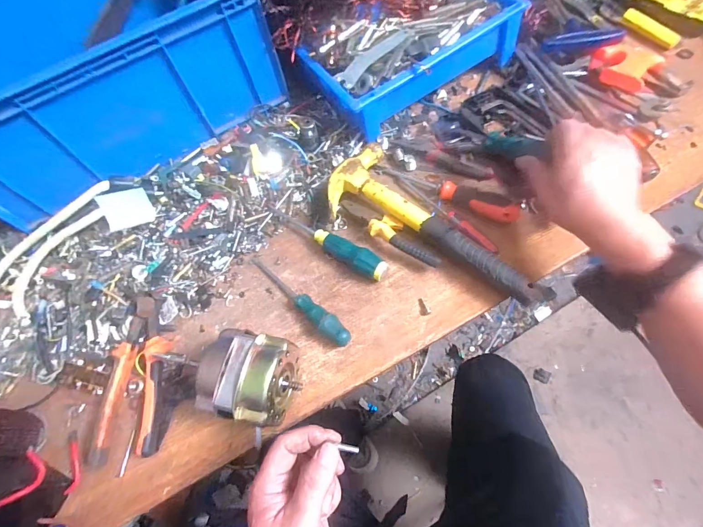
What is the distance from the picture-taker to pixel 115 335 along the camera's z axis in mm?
464

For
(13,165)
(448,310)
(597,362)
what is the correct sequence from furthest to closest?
(597,362), (13,165), (448,310)

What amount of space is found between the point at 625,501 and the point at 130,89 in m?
1.325

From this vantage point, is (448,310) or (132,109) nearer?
(448,310)

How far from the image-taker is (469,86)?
0.599 meters

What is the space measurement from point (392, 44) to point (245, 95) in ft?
0.799

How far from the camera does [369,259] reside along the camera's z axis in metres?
0.447

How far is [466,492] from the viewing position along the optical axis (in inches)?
19.68

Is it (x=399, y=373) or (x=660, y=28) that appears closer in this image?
(x=660, y=28)

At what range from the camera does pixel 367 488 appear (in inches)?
35.63

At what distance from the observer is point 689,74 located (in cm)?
55.0

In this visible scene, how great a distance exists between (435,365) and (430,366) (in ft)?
0.057

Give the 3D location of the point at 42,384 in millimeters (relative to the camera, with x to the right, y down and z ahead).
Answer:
(-382, 150, 448)

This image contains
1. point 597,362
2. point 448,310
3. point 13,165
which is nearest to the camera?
point 448,310

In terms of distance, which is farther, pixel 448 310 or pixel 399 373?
pixel 399 373

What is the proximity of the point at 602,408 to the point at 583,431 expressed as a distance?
0.082 m

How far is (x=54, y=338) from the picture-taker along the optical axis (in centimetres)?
47.2

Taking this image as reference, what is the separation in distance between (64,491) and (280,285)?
32.1 cm

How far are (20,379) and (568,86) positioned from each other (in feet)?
2.751

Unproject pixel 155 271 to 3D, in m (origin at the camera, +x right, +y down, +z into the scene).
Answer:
(-0.270, 0.012, 0.501)

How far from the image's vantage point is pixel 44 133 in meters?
0.486

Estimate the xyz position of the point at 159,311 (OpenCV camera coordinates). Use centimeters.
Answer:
(-24.8, 6.3, 46.7)

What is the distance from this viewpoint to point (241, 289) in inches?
18.95
